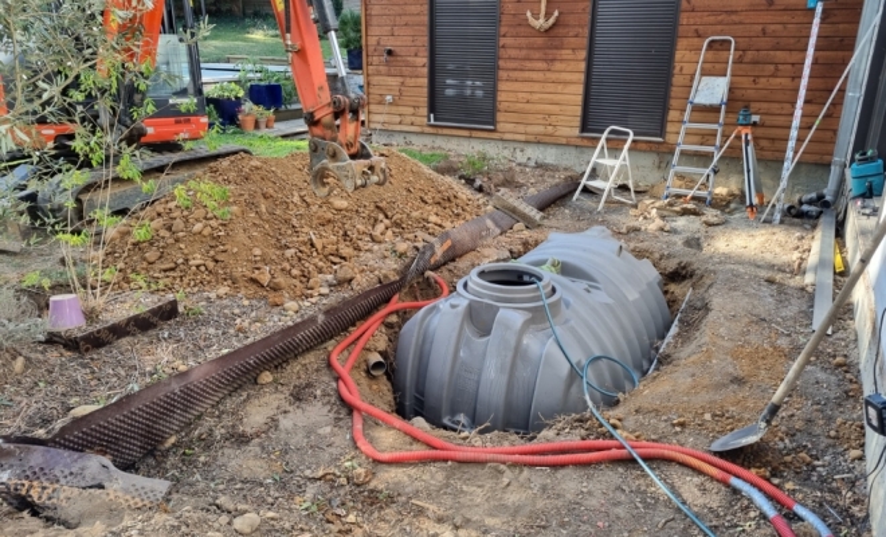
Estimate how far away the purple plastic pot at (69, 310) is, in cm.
376.2
